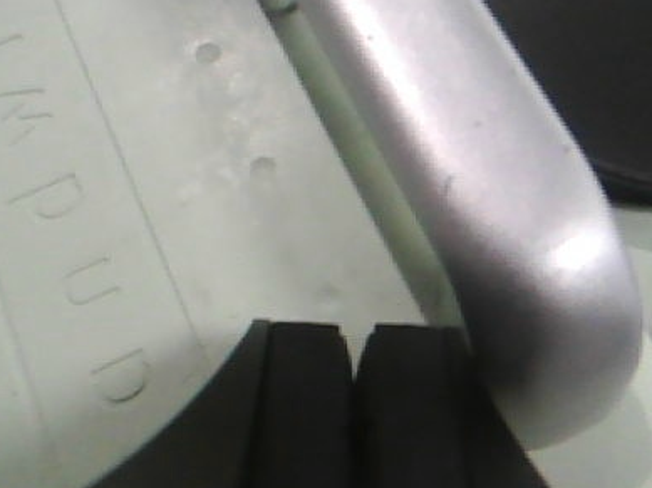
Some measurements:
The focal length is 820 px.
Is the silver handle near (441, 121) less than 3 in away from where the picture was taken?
no
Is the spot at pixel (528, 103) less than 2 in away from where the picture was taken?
no
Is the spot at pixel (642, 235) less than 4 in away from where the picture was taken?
no
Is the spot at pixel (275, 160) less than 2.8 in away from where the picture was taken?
no
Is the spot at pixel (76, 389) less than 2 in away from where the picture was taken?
no
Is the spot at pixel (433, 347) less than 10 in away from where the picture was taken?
yes
